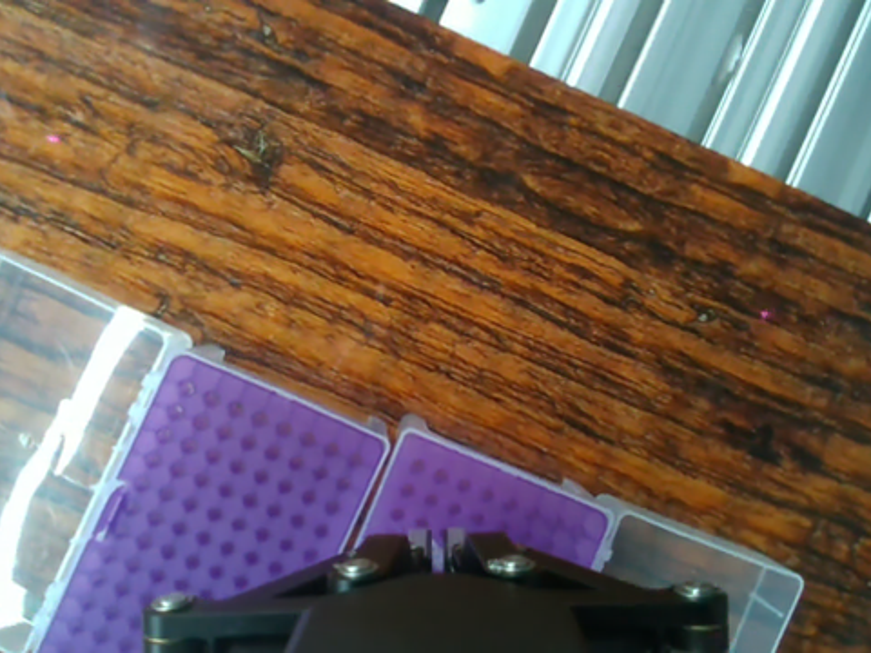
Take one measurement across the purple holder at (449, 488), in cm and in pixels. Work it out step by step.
Physical size ≈ 8.1 cm
Opposite edges: (382, 481), (609, 512)
Size in the image = √((609 − 382)² + (512 − 481)²) = 229 px
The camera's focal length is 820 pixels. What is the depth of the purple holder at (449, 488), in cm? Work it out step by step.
Depth = focal length × physical size / size in the image = 820 × 8.1 / 229 = 29.0 cm
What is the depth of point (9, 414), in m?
0.32
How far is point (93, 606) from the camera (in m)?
0.28
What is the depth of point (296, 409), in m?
0.28
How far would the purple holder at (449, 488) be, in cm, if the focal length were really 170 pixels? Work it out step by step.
Depth = focal length × physical size / size in the image = 170 × 8.1 / 229 = 6.0 cm
